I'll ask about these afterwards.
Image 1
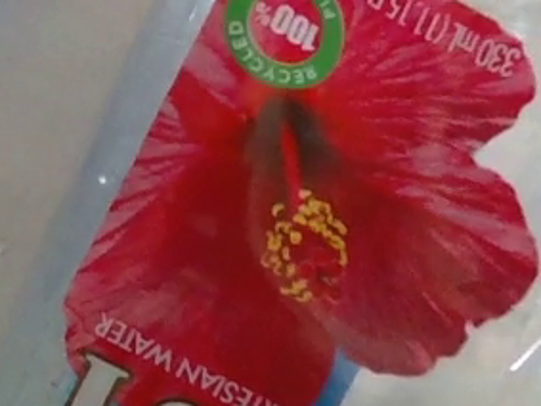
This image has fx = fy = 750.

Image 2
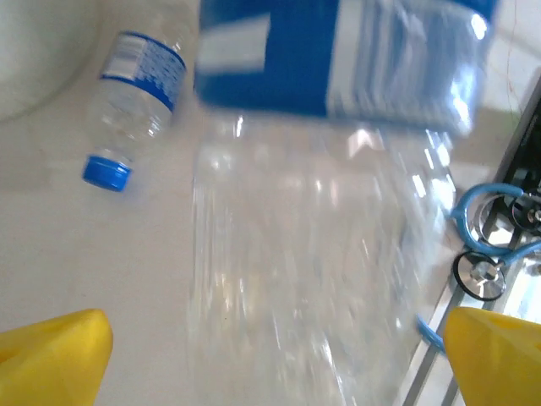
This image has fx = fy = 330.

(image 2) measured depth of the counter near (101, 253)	25.7 cm
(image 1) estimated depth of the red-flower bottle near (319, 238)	7.5 cm
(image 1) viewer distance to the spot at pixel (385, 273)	7.7 cm
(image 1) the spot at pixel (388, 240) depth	7.7 cm
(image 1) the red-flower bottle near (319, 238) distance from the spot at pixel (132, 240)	1.8 cm
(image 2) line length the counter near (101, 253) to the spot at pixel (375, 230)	22.9 cm
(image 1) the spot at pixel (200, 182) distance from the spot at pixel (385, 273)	2.1 cm
